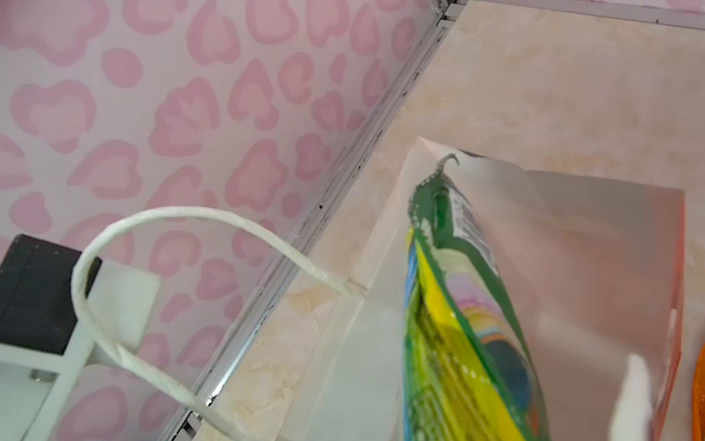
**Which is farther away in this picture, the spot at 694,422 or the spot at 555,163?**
spot at 555,163

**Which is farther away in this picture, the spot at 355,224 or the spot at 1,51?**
spot at 355,224

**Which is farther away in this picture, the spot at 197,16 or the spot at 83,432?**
spot at 83,432

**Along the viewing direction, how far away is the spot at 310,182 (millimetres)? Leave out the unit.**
690

